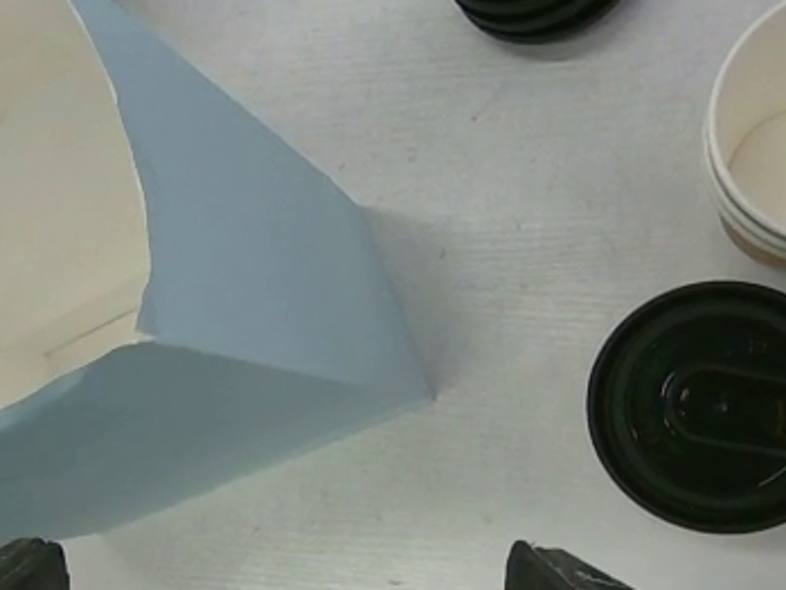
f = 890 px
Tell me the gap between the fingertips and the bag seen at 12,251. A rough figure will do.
0.27 metres

